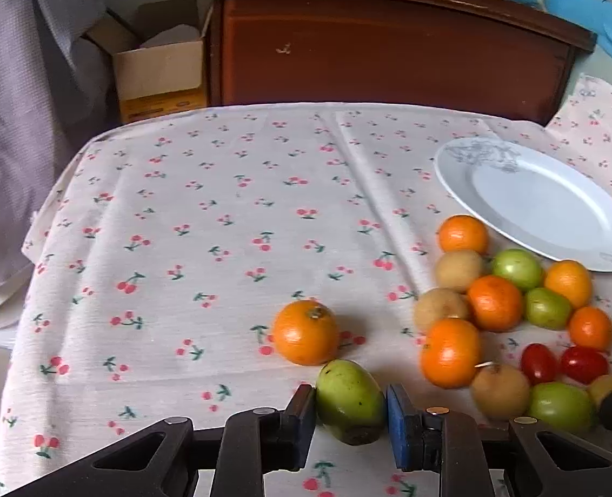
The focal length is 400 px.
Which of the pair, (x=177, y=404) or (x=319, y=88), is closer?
(x=177, y=404)

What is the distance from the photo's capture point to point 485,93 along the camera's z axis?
446mm

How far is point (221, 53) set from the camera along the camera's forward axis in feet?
1.26

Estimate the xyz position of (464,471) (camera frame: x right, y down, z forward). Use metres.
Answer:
(0.030, 0.043, 0.065)

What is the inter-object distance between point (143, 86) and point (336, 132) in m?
0.29

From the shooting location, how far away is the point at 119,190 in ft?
0.96

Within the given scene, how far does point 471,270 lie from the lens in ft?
0.70

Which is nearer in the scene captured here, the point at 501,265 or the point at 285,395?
the point at 285,395

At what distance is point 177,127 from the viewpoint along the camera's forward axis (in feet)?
1.26

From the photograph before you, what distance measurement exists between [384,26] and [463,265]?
298mm

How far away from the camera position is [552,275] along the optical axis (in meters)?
0.21

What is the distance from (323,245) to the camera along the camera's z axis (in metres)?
0.26

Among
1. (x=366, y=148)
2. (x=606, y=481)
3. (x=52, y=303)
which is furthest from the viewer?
(x=366, y=148)

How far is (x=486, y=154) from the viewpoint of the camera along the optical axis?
1.197 feet

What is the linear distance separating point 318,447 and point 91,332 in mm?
130

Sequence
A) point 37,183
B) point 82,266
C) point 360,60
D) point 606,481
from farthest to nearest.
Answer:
point 37,183 > point 360,60 > point 82,266 > point 606,481

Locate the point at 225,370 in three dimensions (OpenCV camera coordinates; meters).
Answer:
(-0.038, 0.056, 0.178)

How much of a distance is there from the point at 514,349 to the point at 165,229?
8.93 inches

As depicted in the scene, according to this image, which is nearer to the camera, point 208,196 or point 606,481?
point 606,481

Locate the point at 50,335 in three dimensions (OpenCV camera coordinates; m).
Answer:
(-0.141, 0.042, 0.183)

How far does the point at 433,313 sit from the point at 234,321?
0.329 feet

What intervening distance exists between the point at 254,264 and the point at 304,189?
0.09 meters

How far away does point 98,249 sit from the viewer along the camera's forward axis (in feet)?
0.78
